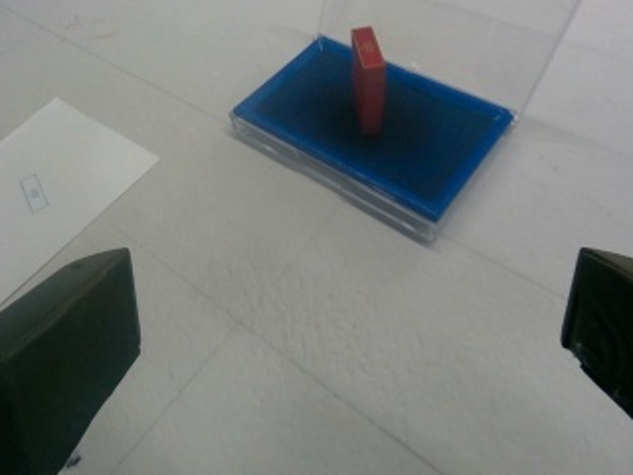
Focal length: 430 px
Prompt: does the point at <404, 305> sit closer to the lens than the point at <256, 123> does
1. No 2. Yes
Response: 2

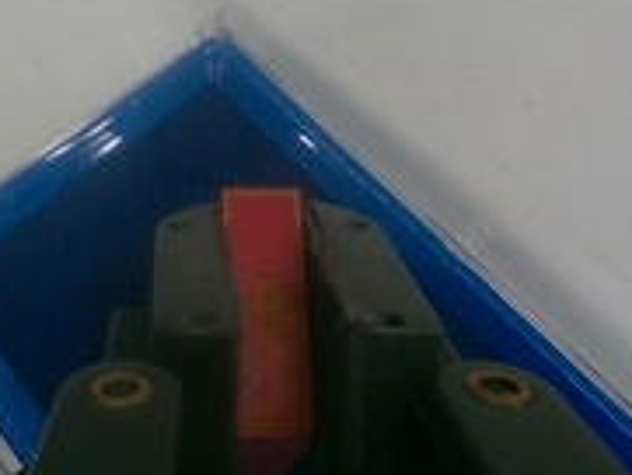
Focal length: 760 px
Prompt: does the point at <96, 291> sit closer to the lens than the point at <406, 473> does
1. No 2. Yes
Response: 1

